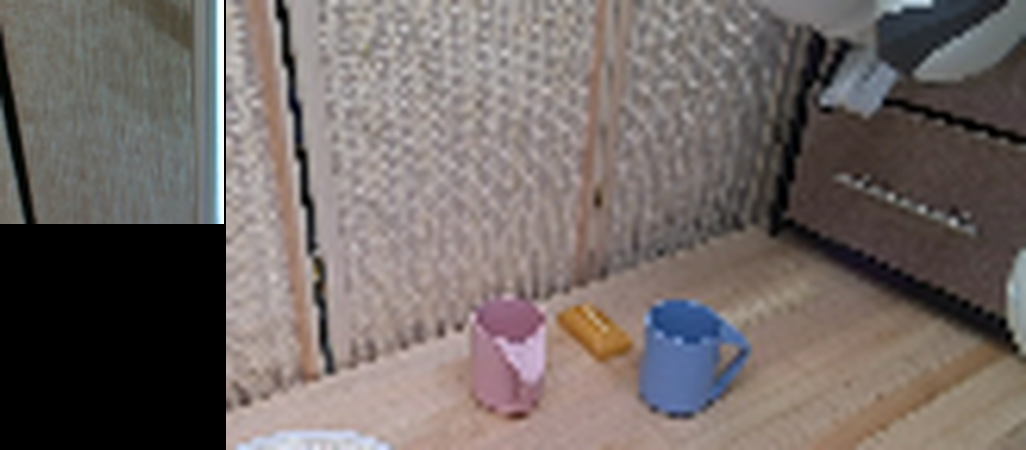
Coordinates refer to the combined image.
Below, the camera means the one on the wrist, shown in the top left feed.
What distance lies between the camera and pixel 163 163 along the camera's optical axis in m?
0.18

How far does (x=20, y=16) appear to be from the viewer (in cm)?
18.4

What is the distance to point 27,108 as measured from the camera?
0.668ft

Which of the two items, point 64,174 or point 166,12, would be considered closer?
point 166,12

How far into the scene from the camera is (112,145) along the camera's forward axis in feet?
0.63

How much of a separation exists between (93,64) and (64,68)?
0.01m

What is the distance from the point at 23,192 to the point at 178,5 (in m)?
0.12

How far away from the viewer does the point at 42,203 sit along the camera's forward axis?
22.7cm

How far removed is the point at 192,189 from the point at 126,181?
0.098 feet

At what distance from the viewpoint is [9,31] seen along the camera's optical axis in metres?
0.19

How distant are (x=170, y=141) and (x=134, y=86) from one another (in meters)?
0.02

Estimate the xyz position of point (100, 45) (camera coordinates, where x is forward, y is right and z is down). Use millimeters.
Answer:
(173, -4, -19)

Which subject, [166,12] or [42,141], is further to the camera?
[42,141]

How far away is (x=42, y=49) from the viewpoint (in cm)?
18.7

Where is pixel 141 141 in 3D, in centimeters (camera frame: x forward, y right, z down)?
(18.4, 1.2, 0.9)

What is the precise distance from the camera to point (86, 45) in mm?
176
